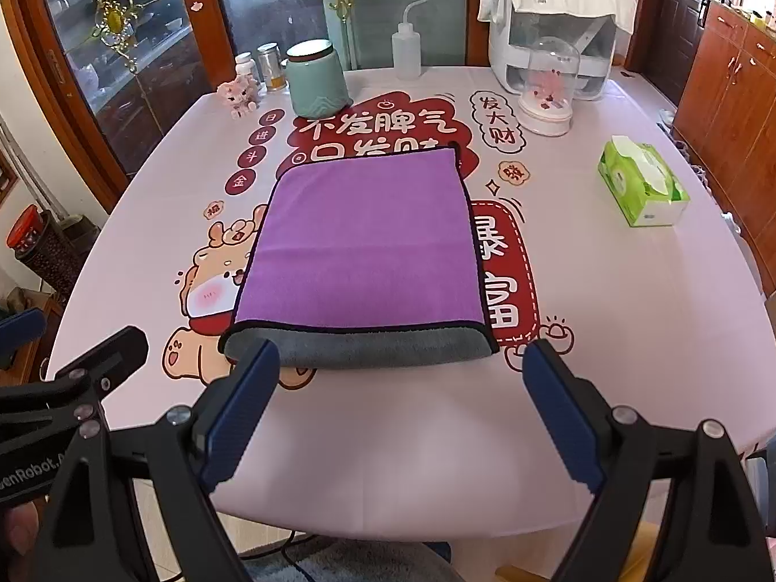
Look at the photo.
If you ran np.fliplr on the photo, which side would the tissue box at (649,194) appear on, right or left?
left
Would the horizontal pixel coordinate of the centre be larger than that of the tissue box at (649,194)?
no
